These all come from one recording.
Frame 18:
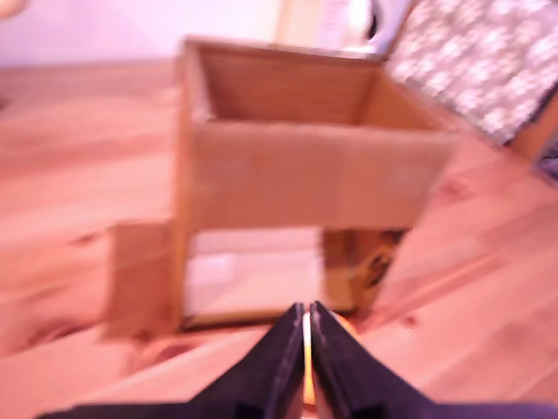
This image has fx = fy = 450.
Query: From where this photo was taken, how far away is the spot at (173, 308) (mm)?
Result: 338 mm
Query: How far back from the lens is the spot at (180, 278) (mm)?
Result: 312 mm
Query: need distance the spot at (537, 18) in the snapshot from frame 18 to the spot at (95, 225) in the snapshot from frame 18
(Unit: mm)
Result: 640 mm
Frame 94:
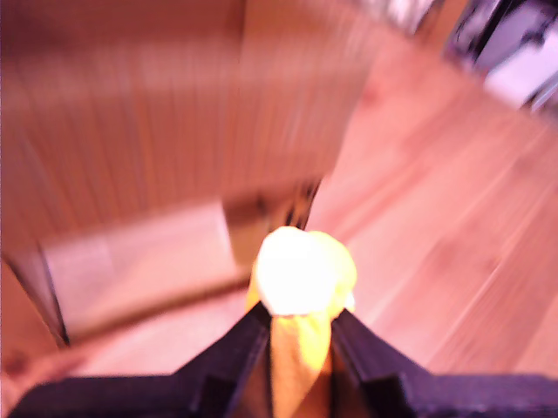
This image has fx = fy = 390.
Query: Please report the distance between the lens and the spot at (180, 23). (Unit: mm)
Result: 222 mm
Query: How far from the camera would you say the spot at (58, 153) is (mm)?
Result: 133 mm
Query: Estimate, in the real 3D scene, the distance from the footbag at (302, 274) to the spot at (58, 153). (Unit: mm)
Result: 93 mm
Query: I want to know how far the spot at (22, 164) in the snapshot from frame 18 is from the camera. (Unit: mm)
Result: 436 mm
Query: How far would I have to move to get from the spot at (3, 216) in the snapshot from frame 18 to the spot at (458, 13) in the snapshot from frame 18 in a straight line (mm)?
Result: 690 mm
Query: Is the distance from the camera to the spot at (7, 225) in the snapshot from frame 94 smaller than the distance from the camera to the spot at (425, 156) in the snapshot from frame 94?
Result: yes
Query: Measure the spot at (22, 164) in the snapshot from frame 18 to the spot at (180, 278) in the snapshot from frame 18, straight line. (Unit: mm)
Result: 233 mm
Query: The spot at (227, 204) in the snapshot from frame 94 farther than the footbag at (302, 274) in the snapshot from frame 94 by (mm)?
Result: 90 mm
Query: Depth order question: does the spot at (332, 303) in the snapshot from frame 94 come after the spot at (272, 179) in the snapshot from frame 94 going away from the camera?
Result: no
